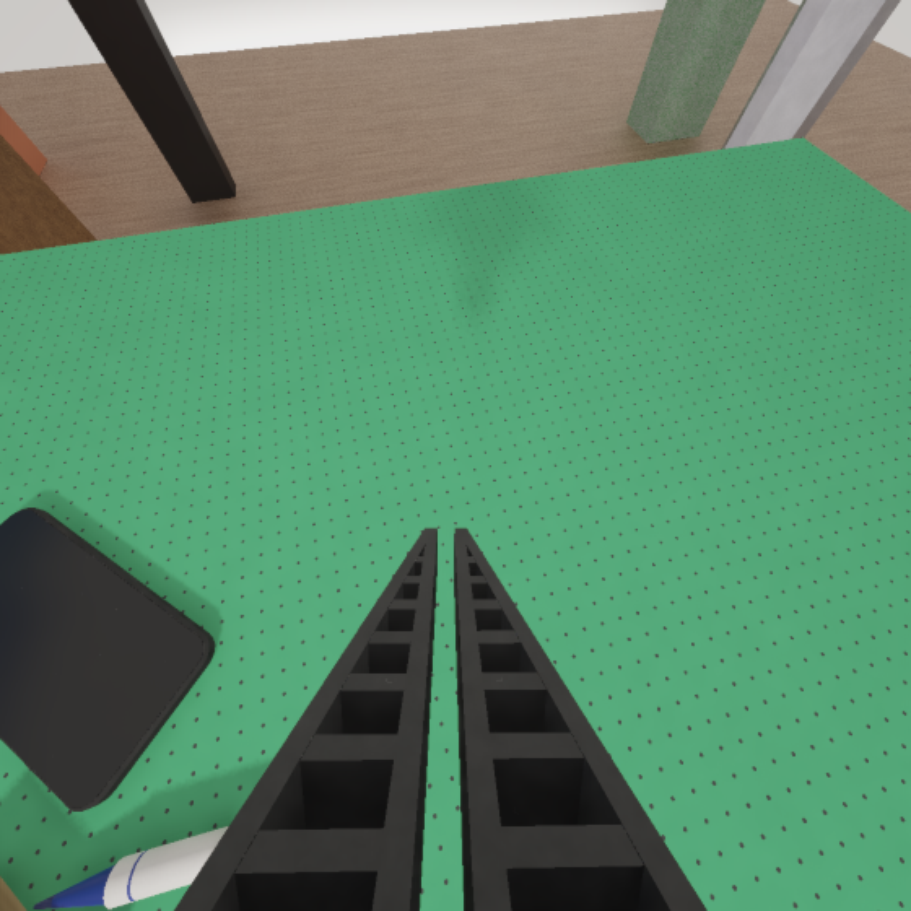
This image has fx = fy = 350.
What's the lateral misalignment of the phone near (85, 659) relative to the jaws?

18.2 centimetres to the left

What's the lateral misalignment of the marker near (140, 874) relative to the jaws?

12.2 centimetres to the left

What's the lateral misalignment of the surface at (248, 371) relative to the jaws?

15.2 centimetres to the left

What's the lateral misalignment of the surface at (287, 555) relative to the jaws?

9.5 centimetres to the left

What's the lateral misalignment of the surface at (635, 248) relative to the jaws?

18.1 centimetres to the right

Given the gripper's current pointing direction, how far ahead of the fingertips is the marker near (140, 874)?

about 0.6 centimetres

